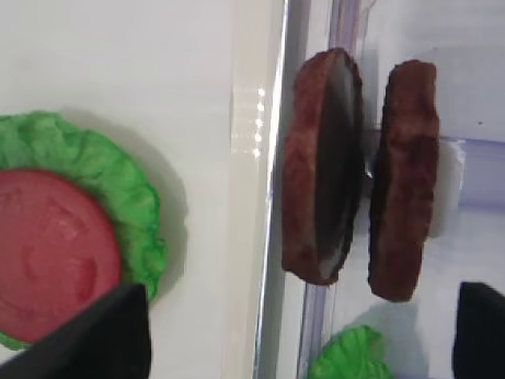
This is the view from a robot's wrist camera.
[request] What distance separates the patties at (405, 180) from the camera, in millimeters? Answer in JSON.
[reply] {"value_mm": 167}
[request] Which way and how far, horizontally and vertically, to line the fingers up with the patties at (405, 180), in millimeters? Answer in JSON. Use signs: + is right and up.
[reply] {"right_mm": 33, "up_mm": 15}
